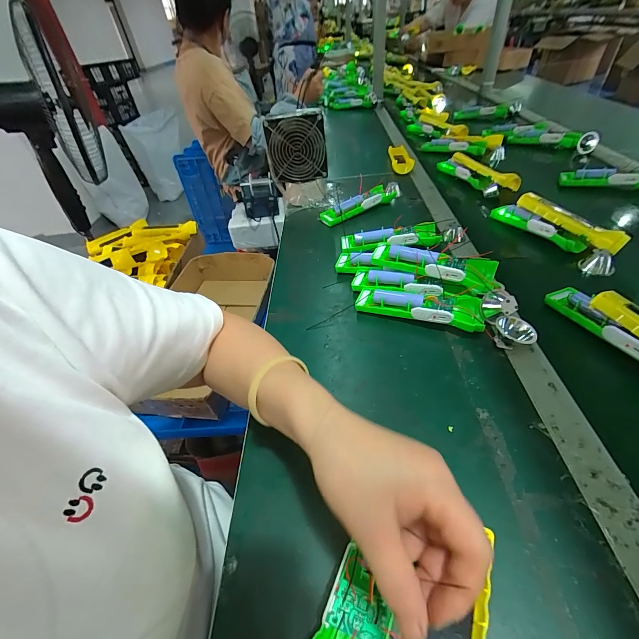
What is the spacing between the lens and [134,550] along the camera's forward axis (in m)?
0.17

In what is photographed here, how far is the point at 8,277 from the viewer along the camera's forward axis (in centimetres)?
16.9

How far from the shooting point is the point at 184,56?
109.6cm

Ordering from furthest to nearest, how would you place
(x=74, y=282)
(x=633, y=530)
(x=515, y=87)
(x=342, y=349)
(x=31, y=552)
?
(x=515, y=87) > (x=342, y=349) > (x=633, y=530) > (x=74, y=282) > (x=31, y=552)

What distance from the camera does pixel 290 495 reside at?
28.7cm

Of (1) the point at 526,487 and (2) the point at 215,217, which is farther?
(2) the point at 215,217

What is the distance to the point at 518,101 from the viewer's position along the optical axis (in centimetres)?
104.9

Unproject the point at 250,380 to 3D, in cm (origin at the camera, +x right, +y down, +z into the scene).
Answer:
(-5.7, 5.0, 26.1)

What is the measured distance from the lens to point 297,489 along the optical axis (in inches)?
11.43

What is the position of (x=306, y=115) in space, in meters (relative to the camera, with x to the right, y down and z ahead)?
(-0.025, -0.394, 0.628)

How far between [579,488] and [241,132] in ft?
4.10

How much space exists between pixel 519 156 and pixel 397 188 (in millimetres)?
463

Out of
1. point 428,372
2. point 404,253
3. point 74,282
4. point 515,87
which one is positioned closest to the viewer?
point 74,282

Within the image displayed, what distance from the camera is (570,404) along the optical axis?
32.3cm

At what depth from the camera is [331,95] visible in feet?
4.59

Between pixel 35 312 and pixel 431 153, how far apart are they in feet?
3.24

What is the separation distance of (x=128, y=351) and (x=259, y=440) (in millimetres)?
163

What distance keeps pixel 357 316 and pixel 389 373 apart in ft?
0.35

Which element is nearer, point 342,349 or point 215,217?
point 342,349

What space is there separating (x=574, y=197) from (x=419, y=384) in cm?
62.4

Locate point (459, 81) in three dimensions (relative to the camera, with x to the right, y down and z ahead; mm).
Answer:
(679, -1152, 1589)

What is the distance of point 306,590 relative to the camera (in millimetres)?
238

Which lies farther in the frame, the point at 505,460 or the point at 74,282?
the point at 505,460
